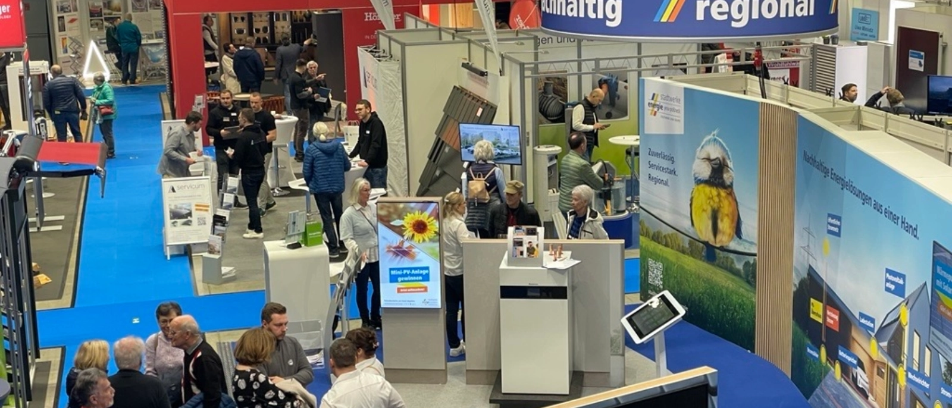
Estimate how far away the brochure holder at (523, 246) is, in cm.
741.4
